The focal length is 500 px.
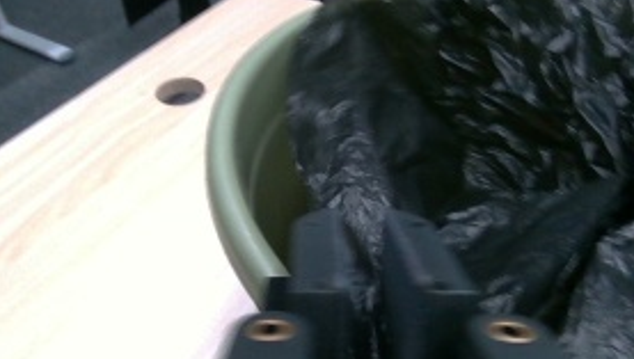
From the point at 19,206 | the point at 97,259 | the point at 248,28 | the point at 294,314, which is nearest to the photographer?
the point at 294,314

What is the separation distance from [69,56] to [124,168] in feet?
5.37

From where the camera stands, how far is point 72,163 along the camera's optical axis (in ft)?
1.44

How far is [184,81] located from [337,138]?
0.41 metres

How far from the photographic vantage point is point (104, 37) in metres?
1.96

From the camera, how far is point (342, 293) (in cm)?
7.6

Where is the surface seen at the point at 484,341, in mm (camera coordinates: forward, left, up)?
(66, -23, -22)

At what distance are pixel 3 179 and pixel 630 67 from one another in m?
0.45

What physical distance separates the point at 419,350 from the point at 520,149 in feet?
0.46

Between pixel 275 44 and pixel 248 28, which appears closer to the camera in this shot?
pixel 275 44

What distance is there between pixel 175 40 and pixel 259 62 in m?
0.44

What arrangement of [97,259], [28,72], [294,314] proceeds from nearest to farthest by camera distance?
[294,314] → [97,259] → [28,72]

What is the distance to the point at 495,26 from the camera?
0.19 metres

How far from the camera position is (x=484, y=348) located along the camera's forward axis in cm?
6.5

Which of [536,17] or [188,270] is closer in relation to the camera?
[536,17]

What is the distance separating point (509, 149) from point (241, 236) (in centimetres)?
12.4

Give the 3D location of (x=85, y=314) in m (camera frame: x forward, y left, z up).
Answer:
(0.330, 0.157, -0.092)

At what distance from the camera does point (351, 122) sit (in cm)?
16.9

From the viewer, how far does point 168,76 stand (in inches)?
21.25

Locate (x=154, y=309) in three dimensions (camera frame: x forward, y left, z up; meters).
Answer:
(0.332, 0.111, -0.089)

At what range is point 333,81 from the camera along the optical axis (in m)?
0.18

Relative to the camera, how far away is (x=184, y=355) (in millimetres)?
309

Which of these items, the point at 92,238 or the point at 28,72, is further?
the point at 28,72
